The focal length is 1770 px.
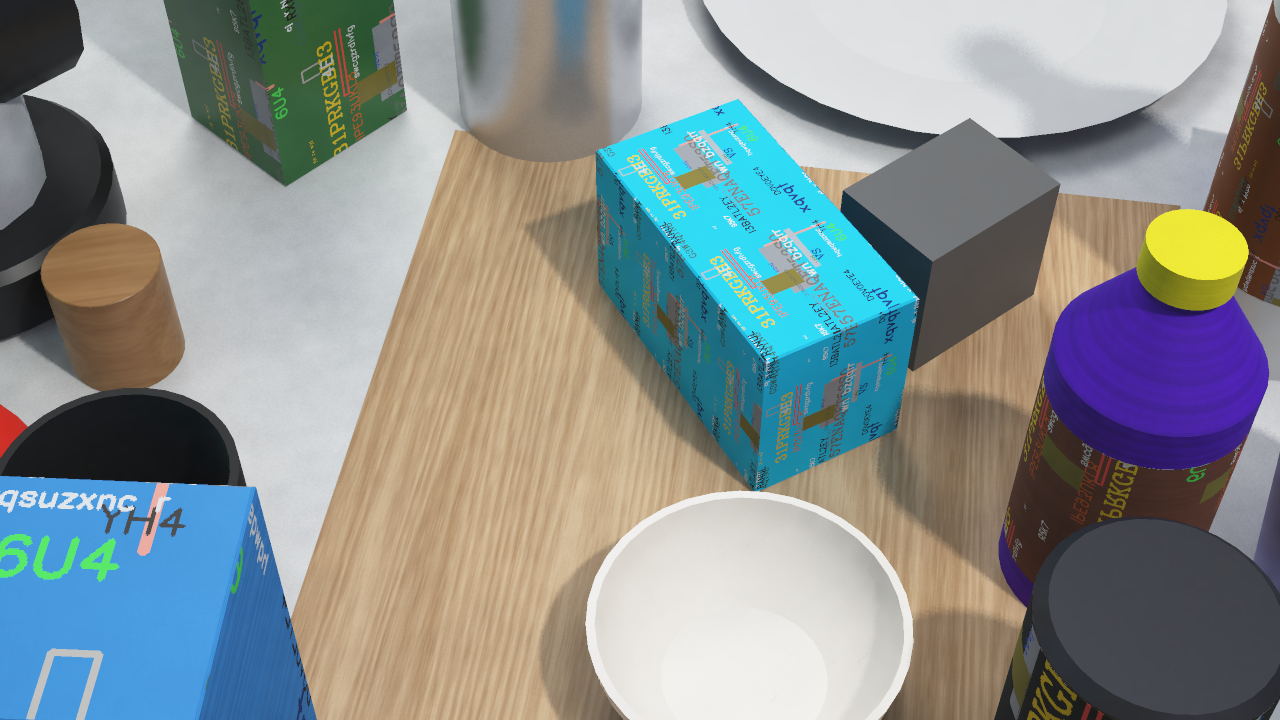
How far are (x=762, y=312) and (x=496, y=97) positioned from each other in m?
0.203

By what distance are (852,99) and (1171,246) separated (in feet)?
0.953

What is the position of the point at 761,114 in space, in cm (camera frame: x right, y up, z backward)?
(5.6, 11.3, -81.4)

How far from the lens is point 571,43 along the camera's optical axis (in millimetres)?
743

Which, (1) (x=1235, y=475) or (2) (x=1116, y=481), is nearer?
(2) (x=1116, y=481)

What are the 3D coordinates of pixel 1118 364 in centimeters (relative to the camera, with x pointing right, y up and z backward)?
(14.7, -0.1, -54.3)

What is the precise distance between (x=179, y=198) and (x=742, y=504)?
309mm

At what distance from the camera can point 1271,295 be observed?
26.63 inches

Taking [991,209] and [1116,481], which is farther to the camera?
[991,209]

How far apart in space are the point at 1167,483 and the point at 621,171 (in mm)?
237

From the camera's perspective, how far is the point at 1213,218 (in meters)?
0.534

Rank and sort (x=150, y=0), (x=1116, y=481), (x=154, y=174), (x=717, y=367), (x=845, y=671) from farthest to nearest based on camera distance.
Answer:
(x=150, y=0)
(x=154, y=174)
(x=717, y=367)
(x=845, y=671)
(x=1116, y=481)

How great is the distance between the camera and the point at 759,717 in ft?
1.968

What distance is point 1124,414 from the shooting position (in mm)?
544

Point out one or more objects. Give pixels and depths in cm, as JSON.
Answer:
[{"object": "bowl", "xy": [748, 615], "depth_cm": 62.7}, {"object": "block", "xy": [957, 230], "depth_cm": 67.3}]

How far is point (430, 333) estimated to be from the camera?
2.369 ft

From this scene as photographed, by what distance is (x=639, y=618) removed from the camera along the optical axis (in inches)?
24.18

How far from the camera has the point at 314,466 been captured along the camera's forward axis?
0.677m
